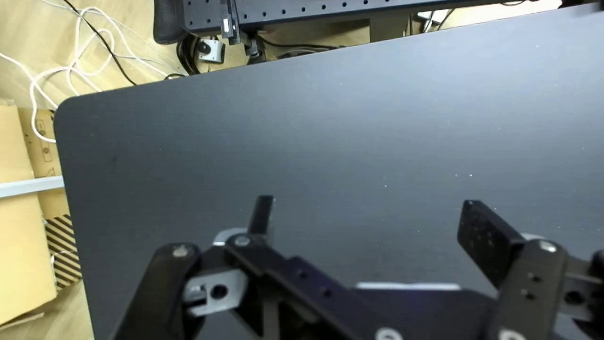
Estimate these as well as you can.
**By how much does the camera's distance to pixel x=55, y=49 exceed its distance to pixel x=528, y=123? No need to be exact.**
Approximately 1.03 meters.

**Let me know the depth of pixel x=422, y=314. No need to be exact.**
Approximately 0.09 meters.

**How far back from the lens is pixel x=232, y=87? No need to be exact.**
Approximately 0.56 meters.

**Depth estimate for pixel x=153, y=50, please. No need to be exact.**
Approximately 1.42 meters.

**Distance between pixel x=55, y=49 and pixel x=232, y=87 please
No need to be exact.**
Approximately 1.41 meters.

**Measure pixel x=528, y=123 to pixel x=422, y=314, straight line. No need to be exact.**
Approximately 0.50 meters.

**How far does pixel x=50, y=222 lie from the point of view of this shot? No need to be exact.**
Approximately 1.50 meters.

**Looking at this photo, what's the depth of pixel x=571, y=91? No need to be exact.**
Approximately 0.47 meters.

